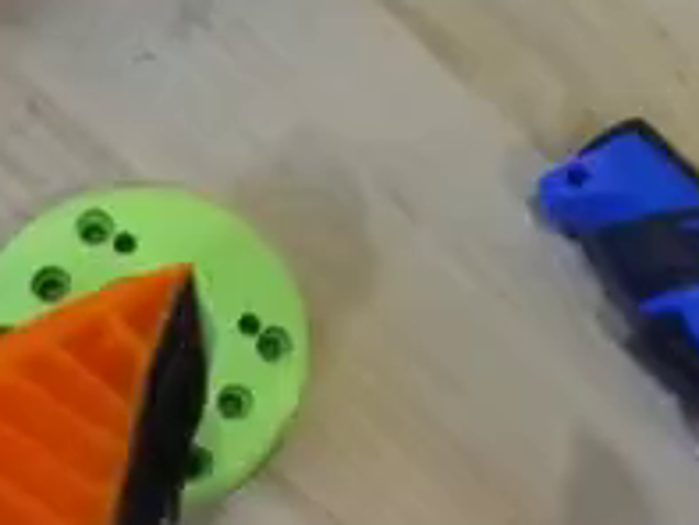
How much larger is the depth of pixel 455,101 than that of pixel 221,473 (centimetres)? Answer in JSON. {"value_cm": 6.0}
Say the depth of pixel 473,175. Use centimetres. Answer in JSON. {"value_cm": 40.9}
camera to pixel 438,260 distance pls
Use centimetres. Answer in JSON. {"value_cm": 40.0}
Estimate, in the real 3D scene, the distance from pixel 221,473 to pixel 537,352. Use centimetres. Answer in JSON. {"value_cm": 10.6}
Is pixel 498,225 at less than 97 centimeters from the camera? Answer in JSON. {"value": true}
